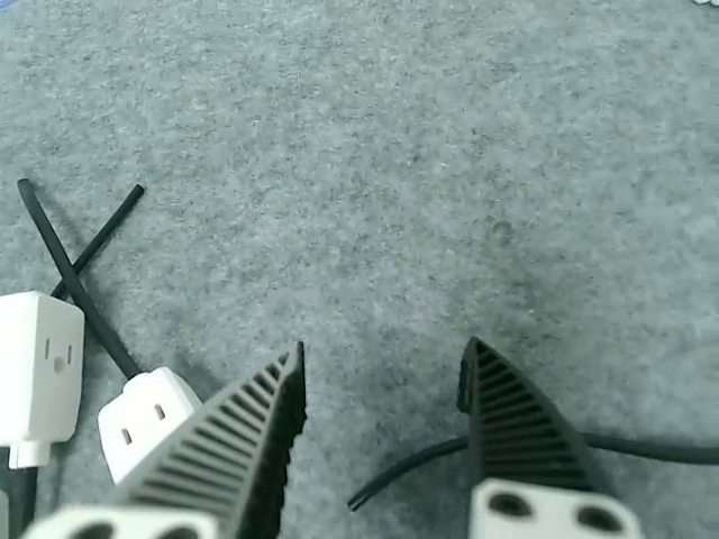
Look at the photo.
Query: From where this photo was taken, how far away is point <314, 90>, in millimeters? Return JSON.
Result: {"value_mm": 244}
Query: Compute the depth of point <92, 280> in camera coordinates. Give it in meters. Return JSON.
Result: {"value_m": 0.207}
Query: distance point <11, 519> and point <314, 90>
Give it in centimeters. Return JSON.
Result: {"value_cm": 20.8}
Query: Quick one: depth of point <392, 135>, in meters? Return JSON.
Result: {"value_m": 0.226}
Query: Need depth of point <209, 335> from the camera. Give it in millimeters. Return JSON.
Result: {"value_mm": 190}
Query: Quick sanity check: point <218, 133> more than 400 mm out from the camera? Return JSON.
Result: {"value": false}
